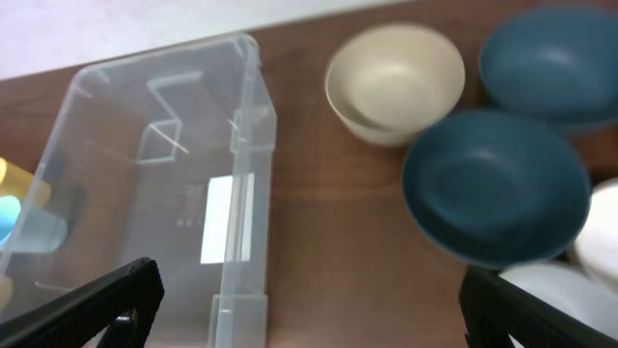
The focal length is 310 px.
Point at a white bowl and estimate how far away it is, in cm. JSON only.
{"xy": [396, 72], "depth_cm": 46.1}
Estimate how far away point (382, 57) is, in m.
0.455
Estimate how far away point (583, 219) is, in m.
0.269
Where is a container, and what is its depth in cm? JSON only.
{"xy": [157, 159], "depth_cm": 50.4}
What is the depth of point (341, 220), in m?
0.397
